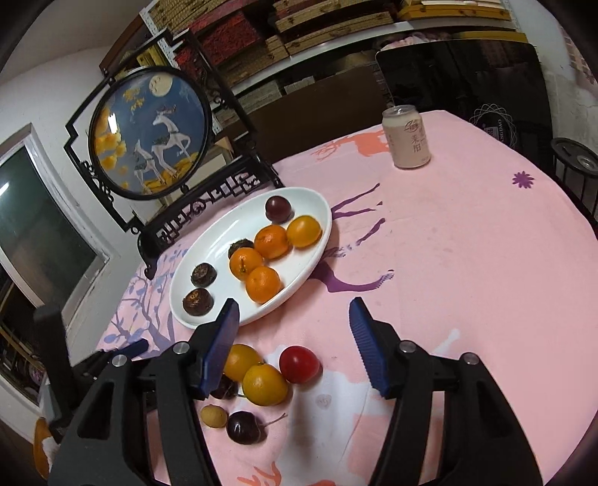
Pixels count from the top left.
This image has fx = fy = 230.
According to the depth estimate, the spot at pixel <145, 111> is 35.1 cm from the camera.
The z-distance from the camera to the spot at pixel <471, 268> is 15.9 cm.
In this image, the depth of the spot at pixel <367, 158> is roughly 39.5 cm.
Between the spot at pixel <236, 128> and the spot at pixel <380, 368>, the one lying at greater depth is the spot at pixel <236, 128>.
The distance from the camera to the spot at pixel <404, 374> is 6.3 cm.
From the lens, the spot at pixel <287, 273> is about 26.3 cm away.
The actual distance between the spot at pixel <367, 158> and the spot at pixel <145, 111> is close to 47.0 cm.
